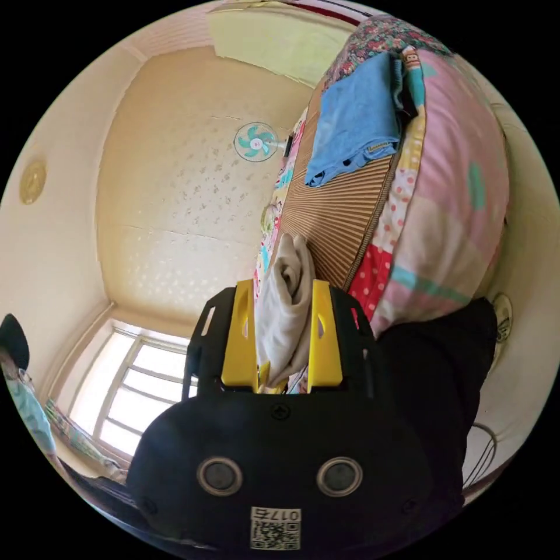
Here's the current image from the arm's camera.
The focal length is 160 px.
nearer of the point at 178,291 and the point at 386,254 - the point at 386,254
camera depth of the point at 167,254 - 1.97 metres
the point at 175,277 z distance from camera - 2.13 metres
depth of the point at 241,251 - 2.11 metres
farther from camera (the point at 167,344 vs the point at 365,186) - the point at 167,344
